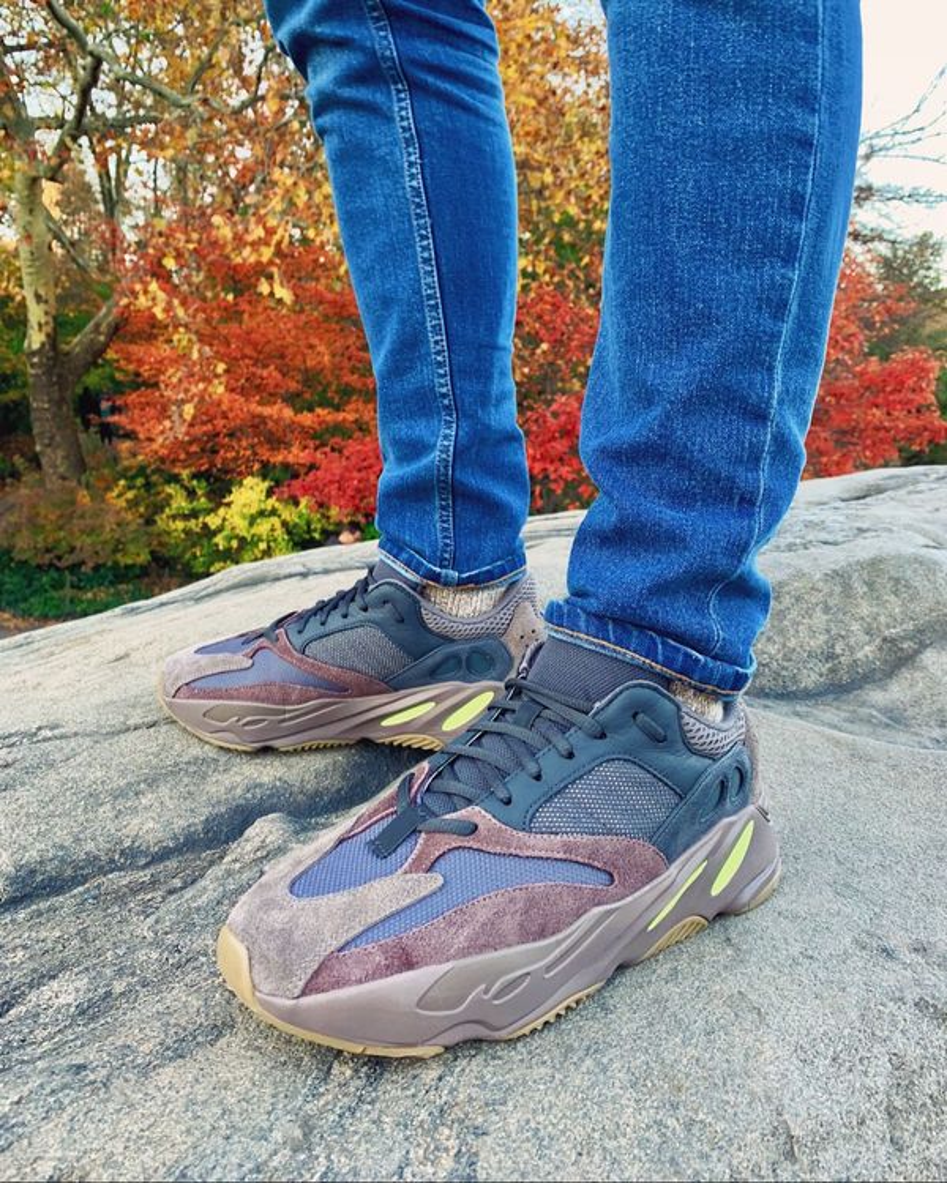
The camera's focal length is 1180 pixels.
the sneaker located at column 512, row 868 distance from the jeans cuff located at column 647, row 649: 133 millimetres
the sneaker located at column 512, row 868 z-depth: 575 millimetres
